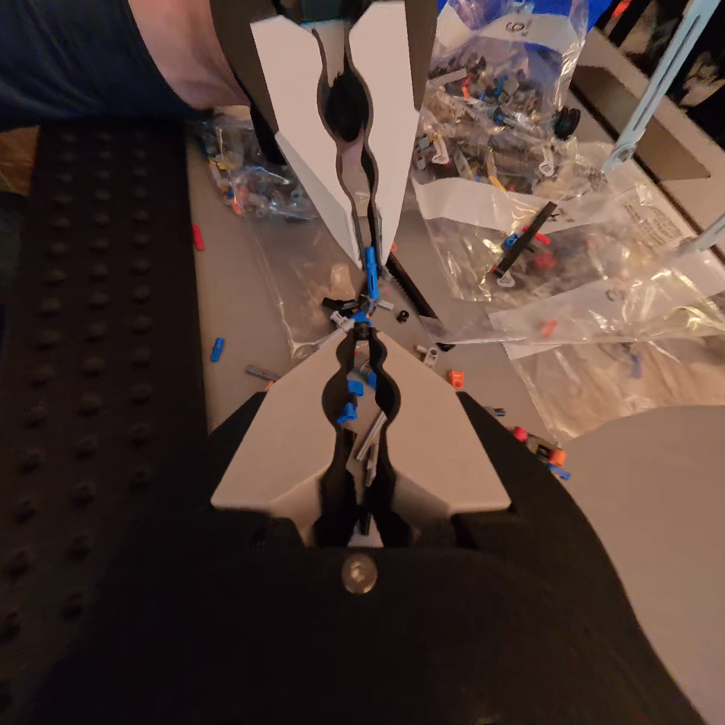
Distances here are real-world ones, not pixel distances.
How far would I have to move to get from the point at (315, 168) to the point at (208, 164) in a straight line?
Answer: That's roughly 199 mm.
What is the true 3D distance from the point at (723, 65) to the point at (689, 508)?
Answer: Somewhere around 2305 mm.
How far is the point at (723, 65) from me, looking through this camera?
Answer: I'd estimate 1360 mm.
